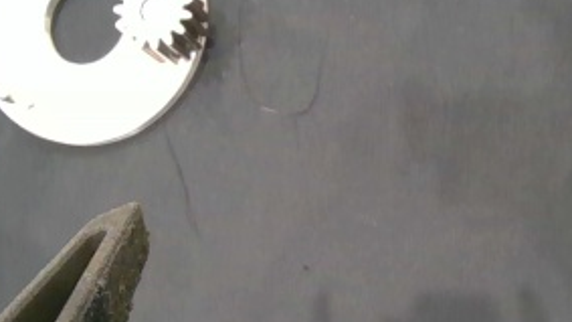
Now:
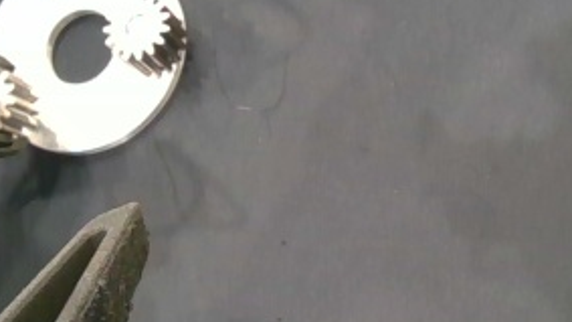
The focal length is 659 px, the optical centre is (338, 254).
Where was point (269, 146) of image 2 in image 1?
[296, 157]
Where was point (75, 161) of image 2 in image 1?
[76, 155]
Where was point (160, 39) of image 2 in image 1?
[180, 27]
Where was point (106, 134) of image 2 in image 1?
[110, 126]
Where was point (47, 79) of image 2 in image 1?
[45, 55]
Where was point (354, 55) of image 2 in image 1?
[399, 60]
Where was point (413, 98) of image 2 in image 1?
[462, 117]
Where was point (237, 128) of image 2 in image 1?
[260, 132]
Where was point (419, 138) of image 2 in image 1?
[465, 164]
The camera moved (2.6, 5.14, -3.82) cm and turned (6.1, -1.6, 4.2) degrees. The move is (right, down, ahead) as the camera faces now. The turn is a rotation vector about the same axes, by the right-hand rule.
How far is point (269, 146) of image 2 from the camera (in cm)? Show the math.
In image 1: (296, 157)
Lens distortion: small
Corrected for the turn = (296, 157) rotated by (-6.1, 1.6, -4.2) degrees = (310, 230)
Disparity in y = 230 - 146 = 84 px
Pixels from centre = 230 - 254 = -24 px
Depth = (focal length * move down - pixels from centre * move ahead) / disparity = (659 * 5.14 - (-24) * (-3.82)) / 84 = (3387.26 - 91.68) / 84 = 3295.58 / 84 = 39.2 cm
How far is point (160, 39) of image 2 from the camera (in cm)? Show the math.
In image 1: (180, 27)
Lens distortion: small
Corrected for the turn = (180, 27) rotated by (-6.1, 1.6, -4.2) degrees = (191, 115)
Disparity in y = 115 - 39 = 76 px
Pixels from centre = 115 - 254 = -139 px
Depth = (focal length * move down - pixels from centre * move ahead) / disparity = (659 * 5.14 - (-139) * (-3.82)) / 76 = (3387.26 - 530.98) / 76 = 2856.28 / 76 = 37.6 cm
